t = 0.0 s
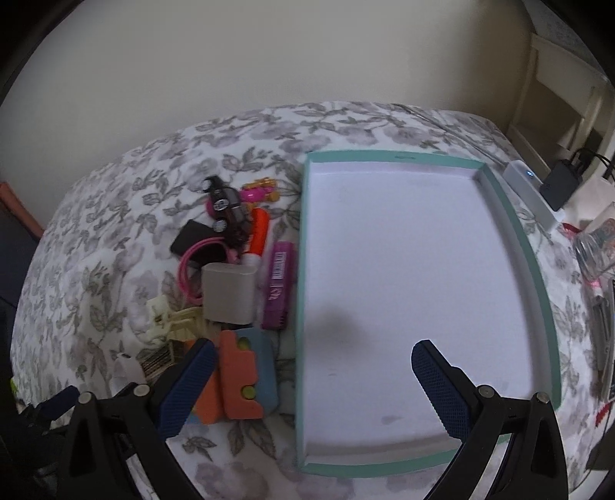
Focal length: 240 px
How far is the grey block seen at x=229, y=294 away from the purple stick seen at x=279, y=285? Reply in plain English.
approx 44 mm
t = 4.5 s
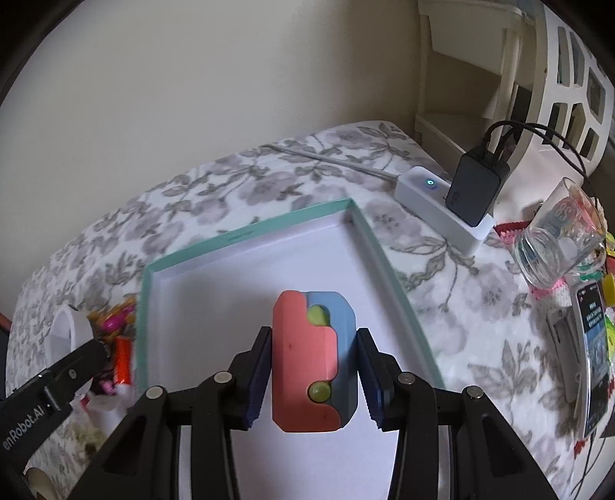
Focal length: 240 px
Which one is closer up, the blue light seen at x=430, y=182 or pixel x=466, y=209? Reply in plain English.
I'd say pixel x=466, y=209.
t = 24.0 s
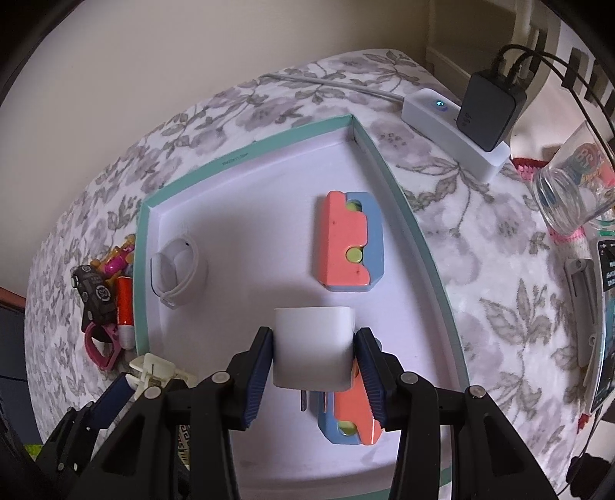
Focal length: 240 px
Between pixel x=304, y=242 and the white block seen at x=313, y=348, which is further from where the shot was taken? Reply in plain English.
Pixel x=304, y=242 is the farther one.
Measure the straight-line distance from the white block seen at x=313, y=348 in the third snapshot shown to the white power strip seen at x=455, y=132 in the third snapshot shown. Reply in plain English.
The distance is about 212 mm.
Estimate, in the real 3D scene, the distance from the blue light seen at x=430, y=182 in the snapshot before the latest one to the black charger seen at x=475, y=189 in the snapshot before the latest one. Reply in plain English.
70 mm
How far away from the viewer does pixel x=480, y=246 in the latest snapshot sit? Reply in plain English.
That's 154 mm.
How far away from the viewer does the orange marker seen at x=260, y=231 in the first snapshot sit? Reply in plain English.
Somewhere near 214 mm.
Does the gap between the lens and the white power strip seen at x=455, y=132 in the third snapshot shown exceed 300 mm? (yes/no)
No
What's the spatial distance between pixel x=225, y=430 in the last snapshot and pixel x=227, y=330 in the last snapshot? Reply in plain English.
The distance is about 120 mm.
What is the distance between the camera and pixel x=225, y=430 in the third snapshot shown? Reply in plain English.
The camera is 58 mm from pixel x=225, y=430 in the third snapshot shown.
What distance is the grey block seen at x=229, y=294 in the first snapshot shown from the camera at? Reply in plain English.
Around 172 mm.
